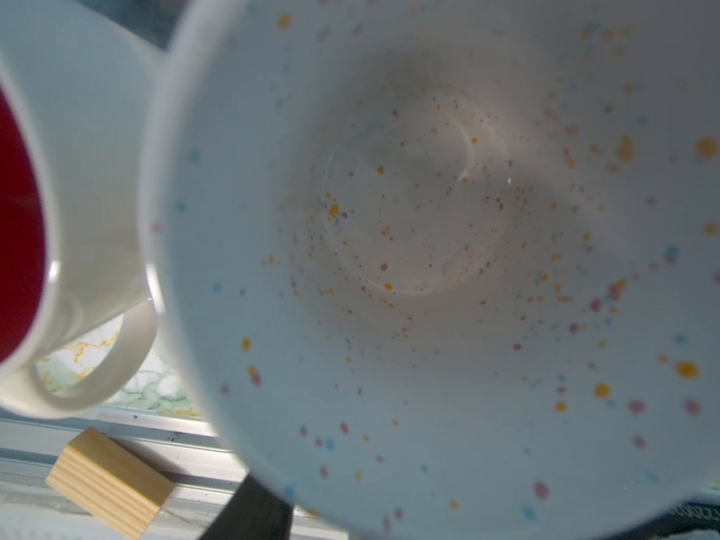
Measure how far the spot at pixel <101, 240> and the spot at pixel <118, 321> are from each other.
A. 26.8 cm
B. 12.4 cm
B
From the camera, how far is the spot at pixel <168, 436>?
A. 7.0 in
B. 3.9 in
A
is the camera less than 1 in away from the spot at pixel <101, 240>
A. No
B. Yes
A
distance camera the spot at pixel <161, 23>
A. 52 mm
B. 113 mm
B
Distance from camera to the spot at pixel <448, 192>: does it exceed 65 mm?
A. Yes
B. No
A
